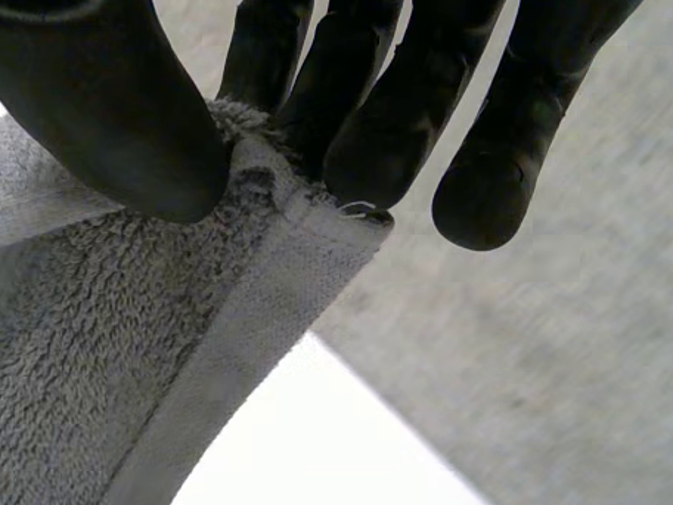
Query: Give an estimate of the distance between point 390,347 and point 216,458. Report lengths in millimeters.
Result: 276 millimeters
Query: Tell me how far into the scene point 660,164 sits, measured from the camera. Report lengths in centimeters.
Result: 55.2 centimeters
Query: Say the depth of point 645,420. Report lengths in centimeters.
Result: 57.6 centimeters
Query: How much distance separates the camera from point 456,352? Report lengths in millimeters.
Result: 643 millimeters
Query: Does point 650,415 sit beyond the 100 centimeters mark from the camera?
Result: No
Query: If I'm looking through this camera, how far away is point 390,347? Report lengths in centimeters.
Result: 67.3 centimeters
